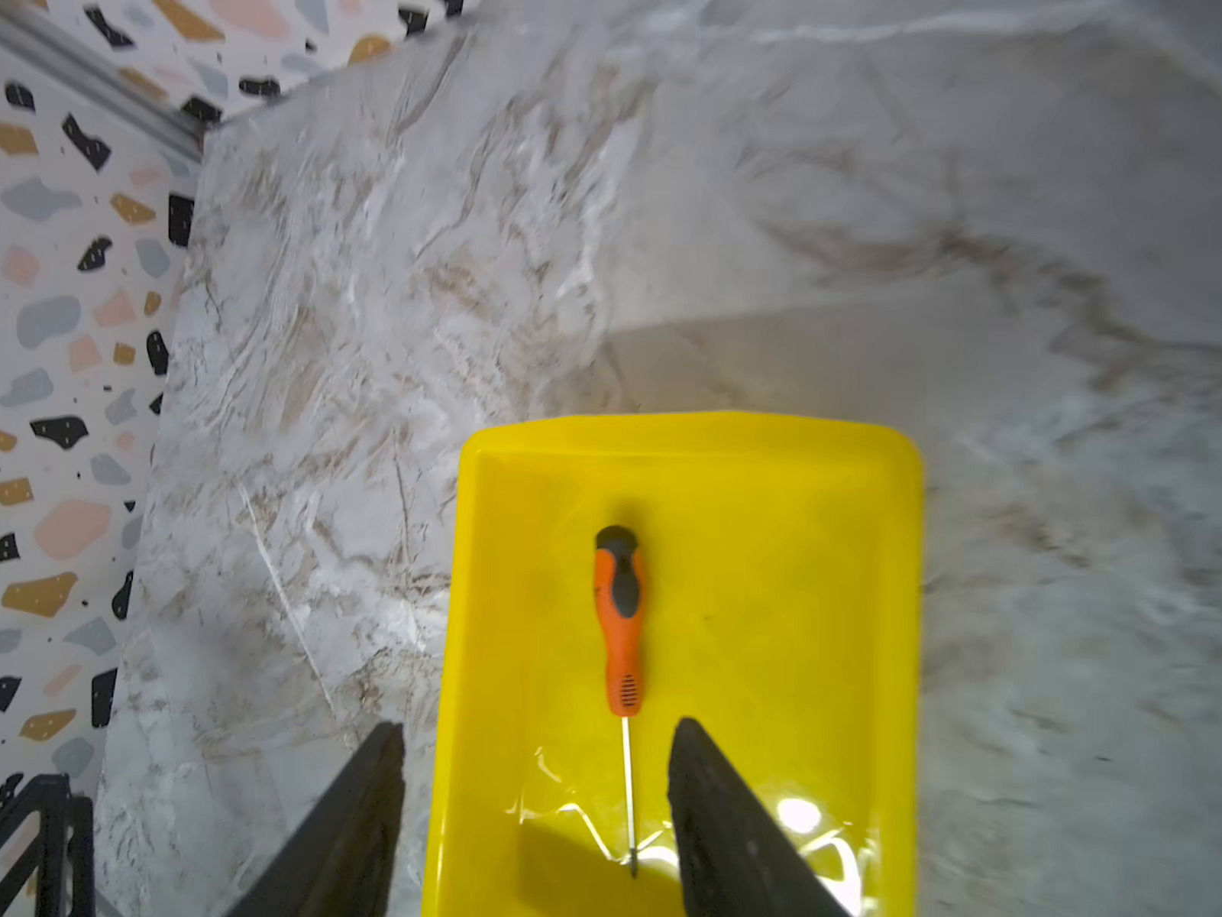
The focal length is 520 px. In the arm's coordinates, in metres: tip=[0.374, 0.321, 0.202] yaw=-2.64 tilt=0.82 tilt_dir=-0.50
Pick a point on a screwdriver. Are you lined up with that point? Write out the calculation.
Screwdriver: pixel (617, 549)
Spot straight below the gripper: (717, 631)
Offset right in the picture: about -0.034 m
Offset up in the picture: about 0.037 m
Picture right, in the arm's axes = (cos(yaw), sin(yaw)) = (cos(-2.64), sin(-2.64)) = (-0.877, -0.481)
Picture up, in the arm's axes = (-sin(yaw), cos(yaw)) = (0.481, -0.877)
Move = offset right * picture right + offset up * picture up = -0.034 * (-0.877, -0.481) + 0.037 * (0.481, -0.877) = (0.048, -0.016) m
Target = tip + move = (0.374, 0.321) + (0.048, -0.016) = (0.422, 0.305) m
Length of the move = sqrt(0.048^2 + (-0.016)^2) = 0.051 m
Lined up (within 0.02 m)? 0.051 >= 0.02, so no
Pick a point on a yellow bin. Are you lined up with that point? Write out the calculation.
Yellow bin: pixel (770, 510)
Spot straight below the gripper: (717, 631)
Offset right in the picture: about 0.028 m
Offset up in the picture: about 0.053 m
Picture right, in the arm's axes = (cos(yaw), sin(yaw)) = (cos(-2.64), sin(-2.64)) = (-0.877, -0.481)
Picture up, in the arm's axes = (-sin(yaw), cos(yaw)) = (0.481, -0.877)
Move = offset right * picture right + offset up * picture up = 0.028 * (-0.877, -0.481) + 0.053 * (0.481, -0.877) = (0.001, -0.060) m
Target = tip + move = (0.374, 0.321) + (0.001, -0.060) = (0.375, 0.261) m
Length of the move = sqrt(0.001^2 + (-0.060)^2) = 0.060 m
Lined up (within 0.02 m)? 0.060 >= 0.02, so no
